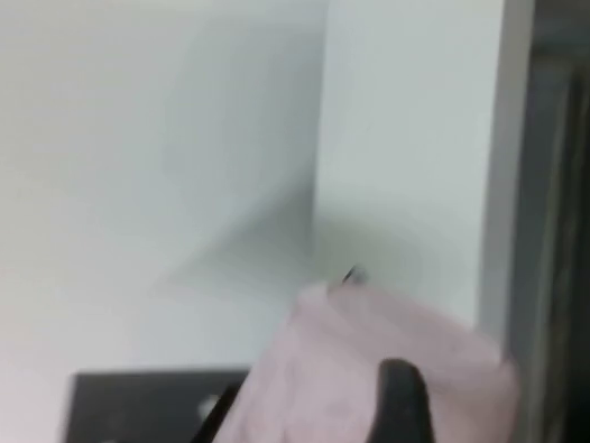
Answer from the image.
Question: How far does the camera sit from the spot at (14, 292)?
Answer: 108.2 centimetres

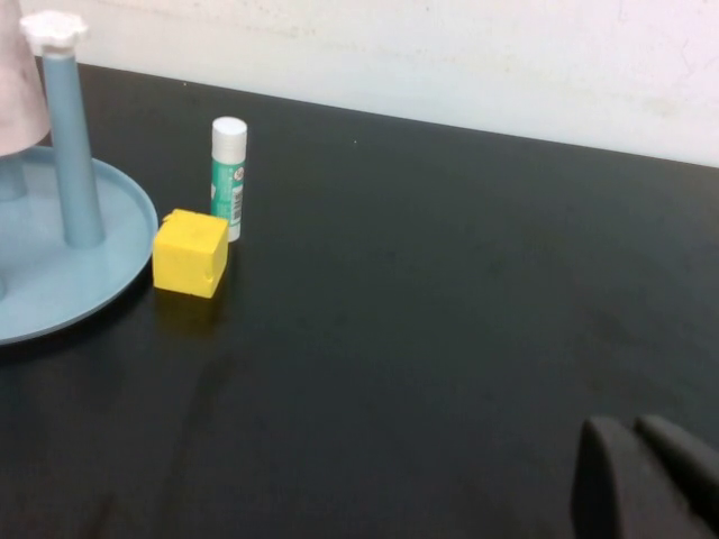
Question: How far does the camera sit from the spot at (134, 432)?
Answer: 33.5 centimetres

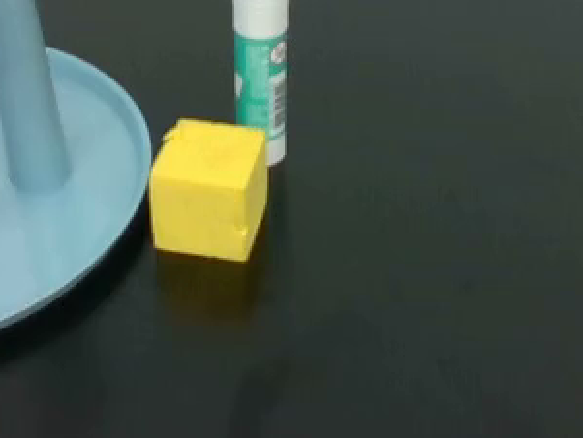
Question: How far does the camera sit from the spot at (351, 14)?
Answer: 55.3 centimetres

